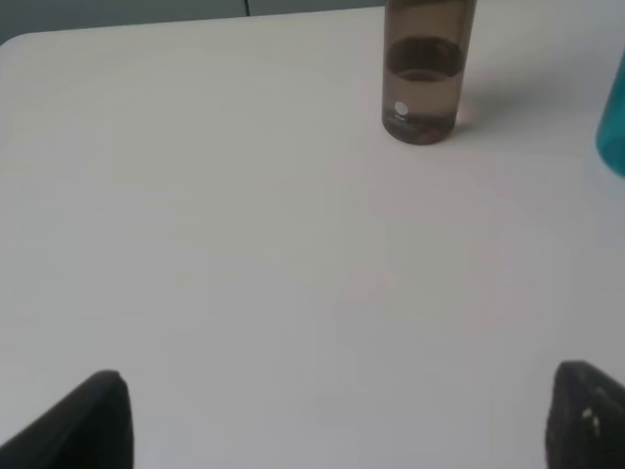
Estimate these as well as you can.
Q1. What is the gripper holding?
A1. The gripper isn't holding anything.

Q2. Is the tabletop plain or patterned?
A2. The tabletop is plain, with no obvious pattern.

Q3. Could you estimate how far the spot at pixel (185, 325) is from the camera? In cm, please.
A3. About 40.9 cm.

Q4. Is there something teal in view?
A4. Yes, at the right edge.

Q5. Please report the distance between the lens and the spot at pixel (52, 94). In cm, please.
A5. About 56.2 cm.

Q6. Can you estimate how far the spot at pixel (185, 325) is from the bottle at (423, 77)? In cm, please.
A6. About 23.7 cm.

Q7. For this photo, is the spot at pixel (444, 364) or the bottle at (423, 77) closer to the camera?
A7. The spot at pixel (444, 364).

